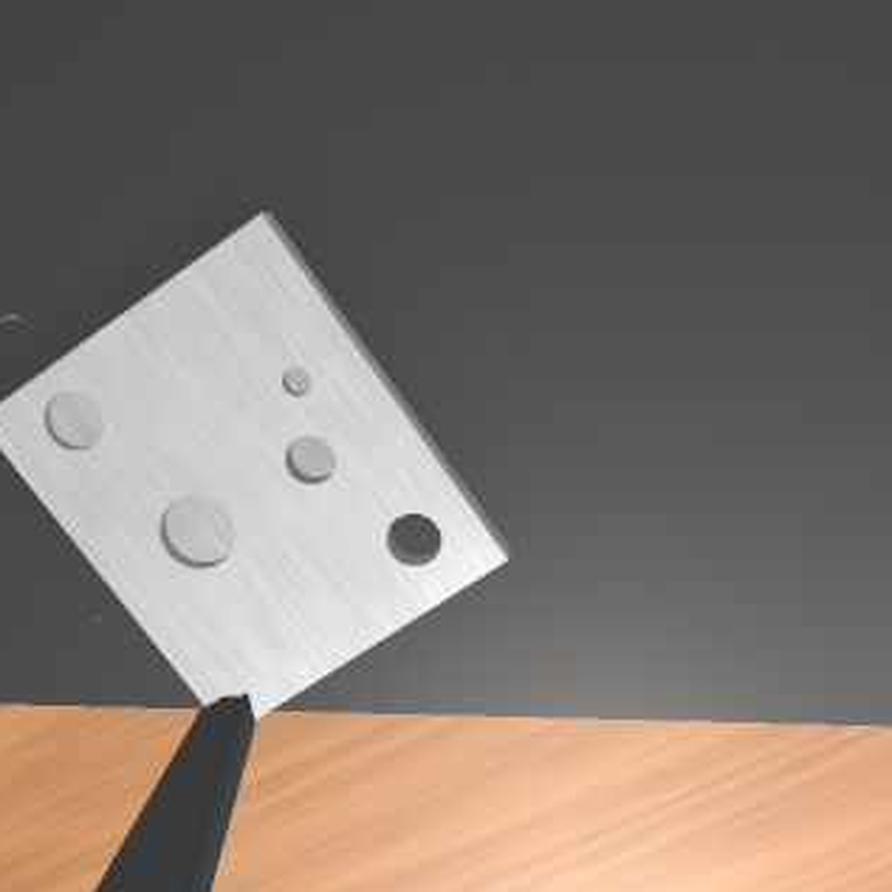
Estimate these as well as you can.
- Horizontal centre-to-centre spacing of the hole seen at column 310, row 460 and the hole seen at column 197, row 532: 4cm
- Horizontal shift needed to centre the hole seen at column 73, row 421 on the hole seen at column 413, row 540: 10cm
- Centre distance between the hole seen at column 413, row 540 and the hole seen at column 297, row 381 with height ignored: 6cm
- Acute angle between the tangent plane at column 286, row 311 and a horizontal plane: 0°
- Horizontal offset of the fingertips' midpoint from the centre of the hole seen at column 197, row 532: 12cm
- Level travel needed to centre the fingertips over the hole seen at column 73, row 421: 15cm
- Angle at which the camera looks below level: 74°
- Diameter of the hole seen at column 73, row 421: 2cm
